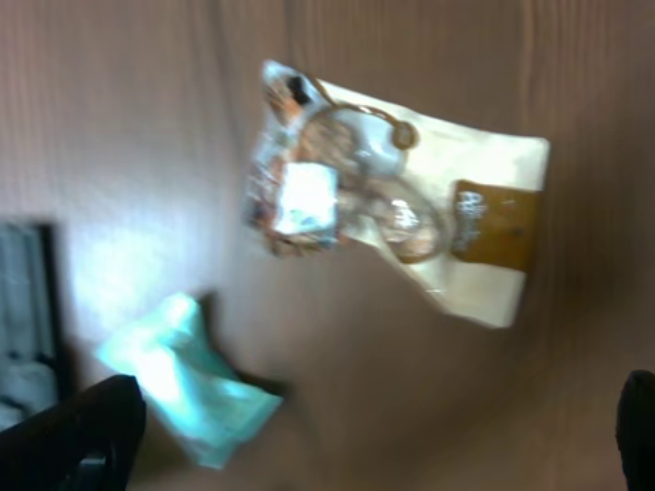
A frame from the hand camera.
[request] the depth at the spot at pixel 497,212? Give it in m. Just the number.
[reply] 0.349
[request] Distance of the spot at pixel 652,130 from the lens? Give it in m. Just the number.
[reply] 0.363
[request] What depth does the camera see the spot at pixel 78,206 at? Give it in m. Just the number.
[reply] 0.364
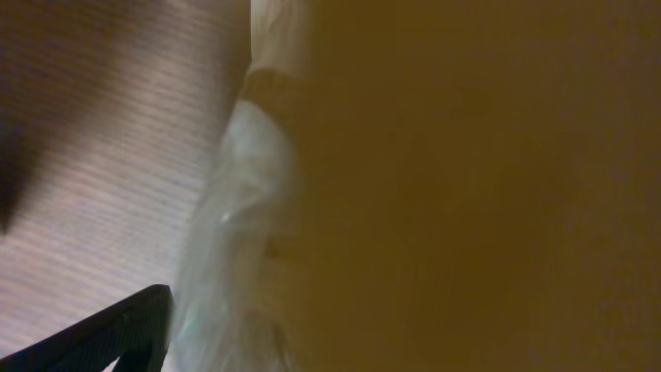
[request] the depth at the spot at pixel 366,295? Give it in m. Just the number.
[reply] 0.133
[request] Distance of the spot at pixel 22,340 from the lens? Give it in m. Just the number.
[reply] 0.158
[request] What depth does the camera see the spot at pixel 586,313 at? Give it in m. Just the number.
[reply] 0.128
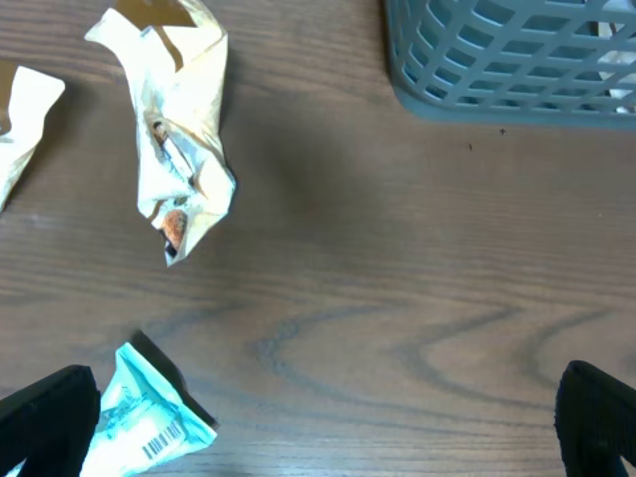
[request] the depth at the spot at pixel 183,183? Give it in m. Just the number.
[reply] 0.288
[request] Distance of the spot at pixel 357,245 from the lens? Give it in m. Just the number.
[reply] 0.347
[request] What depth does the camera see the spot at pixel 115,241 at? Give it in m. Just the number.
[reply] 0.318
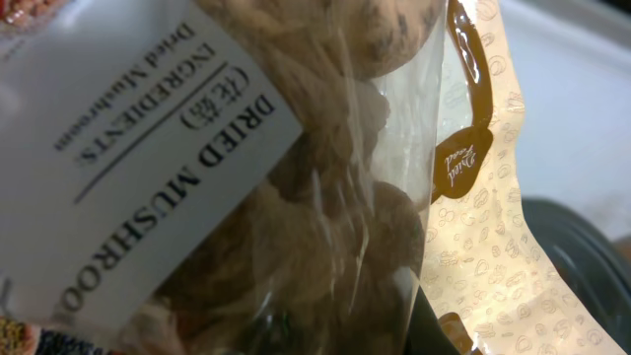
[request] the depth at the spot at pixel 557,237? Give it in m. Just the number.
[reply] 0.276
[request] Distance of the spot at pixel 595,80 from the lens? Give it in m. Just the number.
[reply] 0.304
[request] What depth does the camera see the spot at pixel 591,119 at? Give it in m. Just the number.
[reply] 0.347
